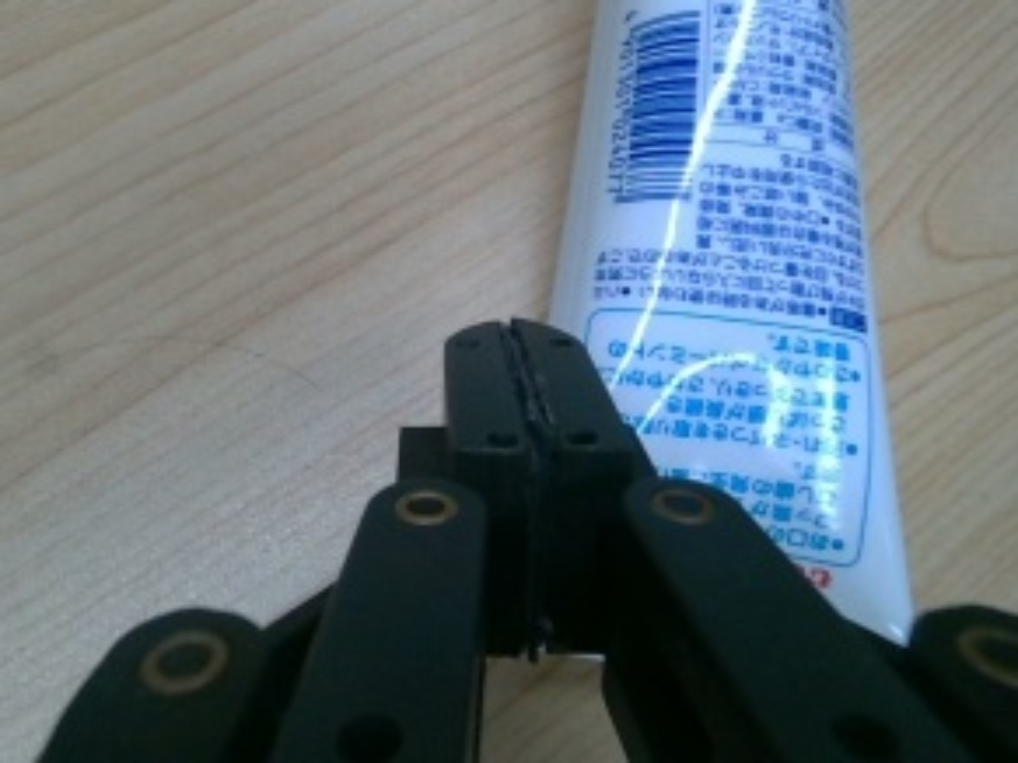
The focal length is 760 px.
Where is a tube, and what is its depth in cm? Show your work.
Position in the image: (711, 299)
Opposite edges: (552, 304), (865, 270)
Size in the image = sqrt((865 - 552)^2 + (304 - 270)^2) = 315 px
Real size ≈ 4.6 cm
Distance from the camera = focal length * real size / size in the image = 760 * 4.6 / 315 = 11.1 cm
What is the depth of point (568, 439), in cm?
7.7
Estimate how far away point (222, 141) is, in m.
0.145
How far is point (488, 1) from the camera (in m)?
0.160
